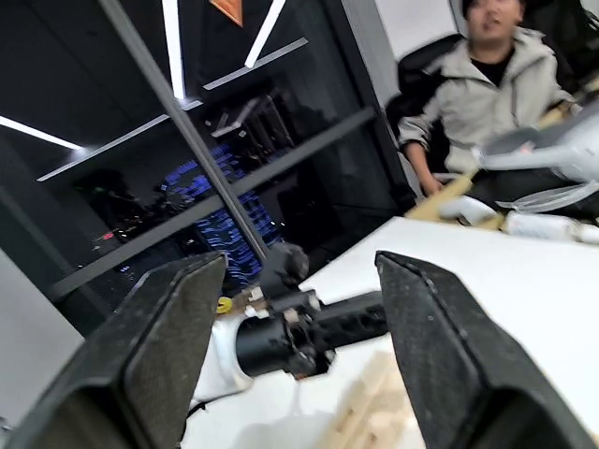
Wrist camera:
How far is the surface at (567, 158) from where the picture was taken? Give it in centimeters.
Approximately 48.5 centimeters.
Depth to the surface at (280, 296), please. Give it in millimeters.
I'd estimate 237 millimeters.
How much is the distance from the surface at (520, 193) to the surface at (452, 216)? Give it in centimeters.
Straight line: 13.2 centimeters.
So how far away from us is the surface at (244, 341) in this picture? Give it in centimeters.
Somewhere near 23.0 centimeters.
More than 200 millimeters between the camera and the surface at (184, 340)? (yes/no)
no
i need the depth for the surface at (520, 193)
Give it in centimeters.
Roughly 58.2 centimeters from the viewpoint.
